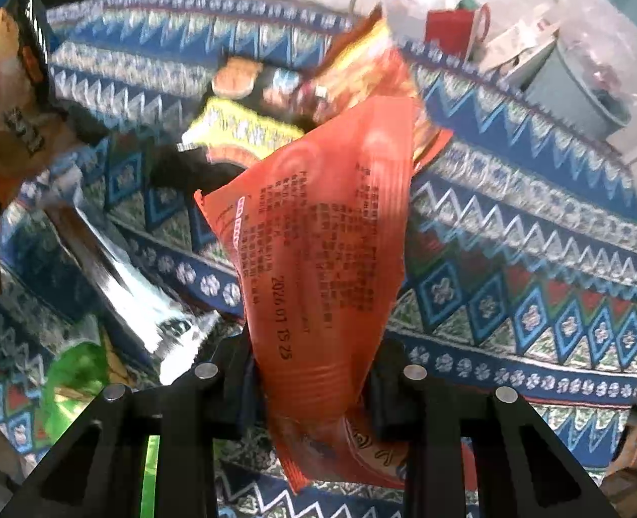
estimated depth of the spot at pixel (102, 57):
7.6in.
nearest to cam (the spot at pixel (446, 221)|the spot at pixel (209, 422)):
The spot at pixel (209, 422).
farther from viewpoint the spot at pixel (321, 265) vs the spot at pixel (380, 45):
The spot at pixel (380, 45).
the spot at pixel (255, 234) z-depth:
3.5in.
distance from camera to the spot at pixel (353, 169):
3.4in.
